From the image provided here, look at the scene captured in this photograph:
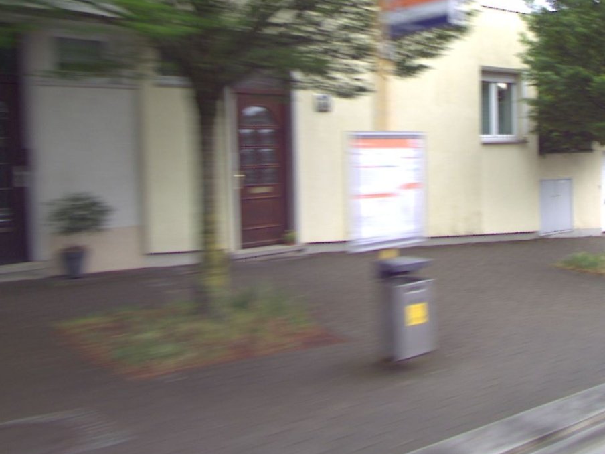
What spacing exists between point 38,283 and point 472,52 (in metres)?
8.96

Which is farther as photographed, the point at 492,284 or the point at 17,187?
the point at 492,284

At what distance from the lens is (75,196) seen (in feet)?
27.1

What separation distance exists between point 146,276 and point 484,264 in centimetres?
520

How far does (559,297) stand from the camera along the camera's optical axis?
8.12 metres

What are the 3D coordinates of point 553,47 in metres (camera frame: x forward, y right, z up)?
(11.41, 4.48, 3.07)

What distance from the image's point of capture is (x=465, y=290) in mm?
8465

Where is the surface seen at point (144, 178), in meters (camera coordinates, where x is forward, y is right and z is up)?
(9.15, -2.11, 0.64)

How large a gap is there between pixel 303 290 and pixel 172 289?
1.61m

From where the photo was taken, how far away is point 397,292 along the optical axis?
8.07 metres

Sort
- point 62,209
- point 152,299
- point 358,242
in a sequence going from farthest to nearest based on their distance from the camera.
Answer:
point 62,209 → point 152,299 → point 358,242

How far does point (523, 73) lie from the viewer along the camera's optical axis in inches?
454

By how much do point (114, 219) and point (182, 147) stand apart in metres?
1.32

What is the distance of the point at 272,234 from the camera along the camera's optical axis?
415 inches

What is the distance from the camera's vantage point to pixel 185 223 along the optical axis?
9.51 meters

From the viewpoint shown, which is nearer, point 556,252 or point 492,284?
point 492,284

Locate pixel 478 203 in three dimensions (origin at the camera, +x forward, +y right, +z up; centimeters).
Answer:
(1325, 357, 45)

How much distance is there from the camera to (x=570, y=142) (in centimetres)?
1364

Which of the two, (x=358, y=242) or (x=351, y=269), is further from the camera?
(x=351, y=269)

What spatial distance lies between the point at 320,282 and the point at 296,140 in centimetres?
276

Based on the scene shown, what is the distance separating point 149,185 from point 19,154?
1.64m

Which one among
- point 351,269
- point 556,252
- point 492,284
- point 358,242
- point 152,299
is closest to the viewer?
point 358,242

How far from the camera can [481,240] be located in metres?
13.3
